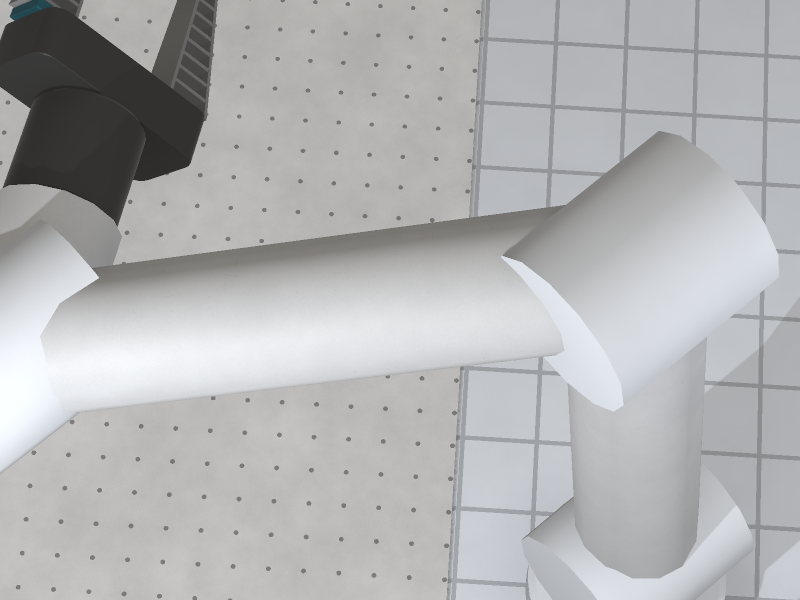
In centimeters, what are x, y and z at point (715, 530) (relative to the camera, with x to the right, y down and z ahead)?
(16.5, 12.1, 148.3)

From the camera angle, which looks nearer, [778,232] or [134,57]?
[778,232]

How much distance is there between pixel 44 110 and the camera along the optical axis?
133.5 cm

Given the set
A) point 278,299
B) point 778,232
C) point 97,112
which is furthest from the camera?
point 778,232

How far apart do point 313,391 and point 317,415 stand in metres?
0.02

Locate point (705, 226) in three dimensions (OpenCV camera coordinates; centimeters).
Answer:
(12.9, -3.1, 119.6)

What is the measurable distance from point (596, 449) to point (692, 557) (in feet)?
0.54

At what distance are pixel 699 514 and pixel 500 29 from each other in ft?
1.27

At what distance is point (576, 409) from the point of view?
4.347ft

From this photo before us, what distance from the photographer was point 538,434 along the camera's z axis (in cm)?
163.7

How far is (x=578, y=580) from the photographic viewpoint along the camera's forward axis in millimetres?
1469

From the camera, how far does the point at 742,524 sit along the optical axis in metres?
1.49

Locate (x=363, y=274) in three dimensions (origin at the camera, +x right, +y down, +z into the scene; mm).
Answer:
(-16, -11, 1230)

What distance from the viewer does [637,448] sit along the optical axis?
1.32 metres

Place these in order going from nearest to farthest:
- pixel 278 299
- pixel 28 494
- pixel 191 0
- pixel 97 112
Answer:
pixel 278 299, pixel 97 112, pixel 191 0, pixel 28 494

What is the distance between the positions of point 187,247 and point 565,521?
916mm

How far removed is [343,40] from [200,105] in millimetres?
1024

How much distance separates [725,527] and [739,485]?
5.66 inches

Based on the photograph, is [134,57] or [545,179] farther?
[134,57]

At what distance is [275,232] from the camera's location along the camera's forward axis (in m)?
2.36

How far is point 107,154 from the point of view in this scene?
4.351 ft

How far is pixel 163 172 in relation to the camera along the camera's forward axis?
1389mm

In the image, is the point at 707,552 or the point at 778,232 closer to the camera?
the point at 707,552
